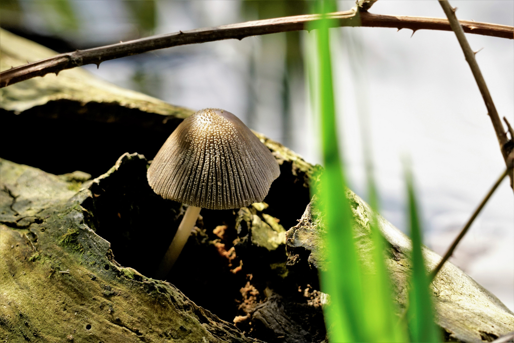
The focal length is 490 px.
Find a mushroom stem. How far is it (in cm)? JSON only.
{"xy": [178, 241], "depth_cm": 10.8}
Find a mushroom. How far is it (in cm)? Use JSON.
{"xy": [209, 170], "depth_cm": 9.5}
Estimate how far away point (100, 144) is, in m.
0.13
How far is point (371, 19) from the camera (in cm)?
9.0
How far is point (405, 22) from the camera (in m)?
0.09
